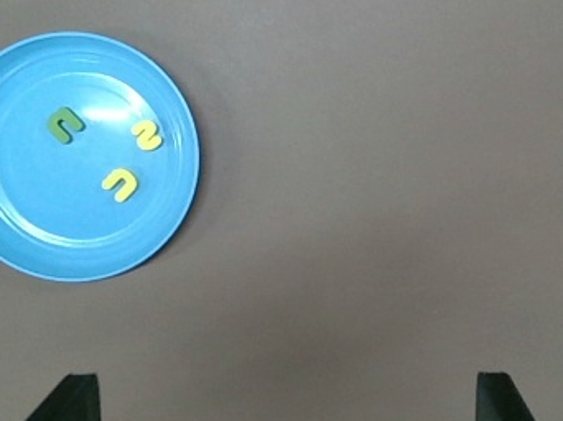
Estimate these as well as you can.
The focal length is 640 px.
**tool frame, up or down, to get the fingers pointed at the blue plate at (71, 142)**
up

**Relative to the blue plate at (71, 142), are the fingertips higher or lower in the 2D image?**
lower

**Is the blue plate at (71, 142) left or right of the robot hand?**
left

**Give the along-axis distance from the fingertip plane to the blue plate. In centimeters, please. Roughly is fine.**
35 cm

